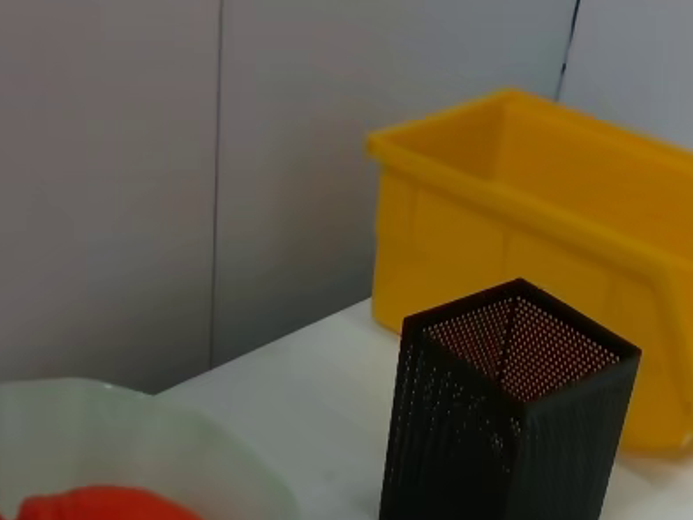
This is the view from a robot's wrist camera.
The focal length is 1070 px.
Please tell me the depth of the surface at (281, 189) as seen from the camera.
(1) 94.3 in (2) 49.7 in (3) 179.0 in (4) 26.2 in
(4) 26.2 in
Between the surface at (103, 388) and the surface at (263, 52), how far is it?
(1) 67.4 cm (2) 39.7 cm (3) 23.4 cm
(3) 23.4 cm
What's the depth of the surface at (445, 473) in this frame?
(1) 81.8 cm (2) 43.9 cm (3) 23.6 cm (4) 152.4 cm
(2) 43.9 cm
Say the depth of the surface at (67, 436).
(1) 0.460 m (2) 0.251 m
(1) 0.460 m
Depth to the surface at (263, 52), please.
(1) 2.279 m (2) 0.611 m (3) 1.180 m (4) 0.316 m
(2) 0.611 m
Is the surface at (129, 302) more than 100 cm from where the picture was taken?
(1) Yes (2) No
(2) No
